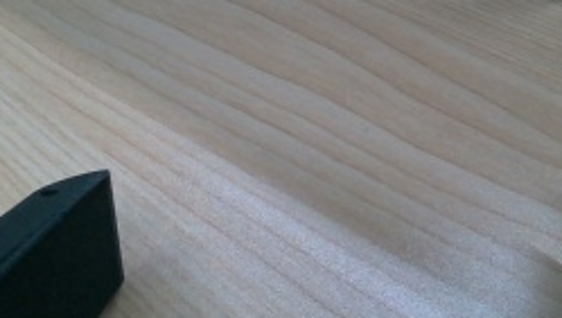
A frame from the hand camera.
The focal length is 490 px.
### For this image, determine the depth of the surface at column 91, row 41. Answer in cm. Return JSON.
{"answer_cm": 19}

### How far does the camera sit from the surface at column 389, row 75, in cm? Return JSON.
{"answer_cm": 18}

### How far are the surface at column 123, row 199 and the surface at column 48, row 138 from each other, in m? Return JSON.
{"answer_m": 0.04}

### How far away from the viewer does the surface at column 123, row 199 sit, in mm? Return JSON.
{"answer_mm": 148}

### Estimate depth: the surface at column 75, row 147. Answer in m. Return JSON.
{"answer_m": 0.16}

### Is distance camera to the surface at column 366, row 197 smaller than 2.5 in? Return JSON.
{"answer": false}

